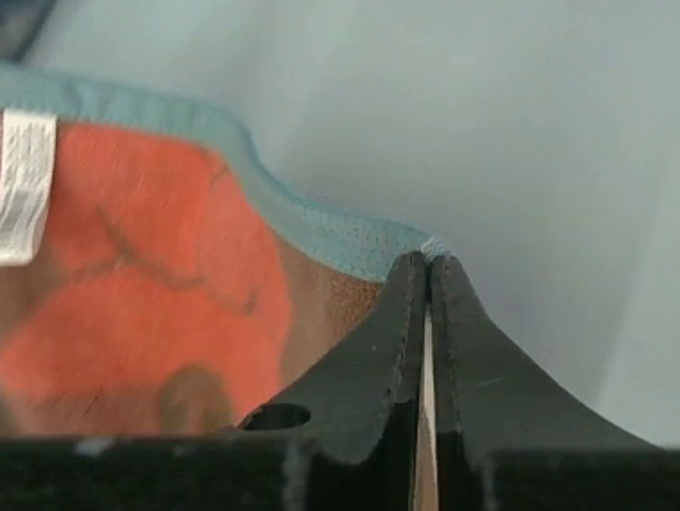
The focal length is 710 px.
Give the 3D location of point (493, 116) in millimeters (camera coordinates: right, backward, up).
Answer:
(103, -462, 93)

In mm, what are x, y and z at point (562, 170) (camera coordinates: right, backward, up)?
(138, -426, 53)

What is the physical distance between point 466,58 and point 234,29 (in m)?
0.180

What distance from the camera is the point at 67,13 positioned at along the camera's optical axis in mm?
605

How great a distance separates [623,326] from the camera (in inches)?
14.39

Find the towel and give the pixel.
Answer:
(114, 274)

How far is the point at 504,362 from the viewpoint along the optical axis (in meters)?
0.094

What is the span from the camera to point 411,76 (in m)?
0.500

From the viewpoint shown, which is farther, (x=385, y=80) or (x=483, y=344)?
(x=385, y=80)

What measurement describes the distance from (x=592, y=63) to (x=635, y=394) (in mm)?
225

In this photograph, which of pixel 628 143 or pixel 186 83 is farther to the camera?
pixel 186 83

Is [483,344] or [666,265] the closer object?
[483,344]

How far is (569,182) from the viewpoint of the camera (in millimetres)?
420

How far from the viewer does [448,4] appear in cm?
50.2

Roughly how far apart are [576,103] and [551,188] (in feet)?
0.214

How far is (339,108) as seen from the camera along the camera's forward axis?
0.511 metres

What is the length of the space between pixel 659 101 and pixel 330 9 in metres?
0.250

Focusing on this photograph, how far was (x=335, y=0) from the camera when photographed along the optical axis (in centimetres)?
53.3
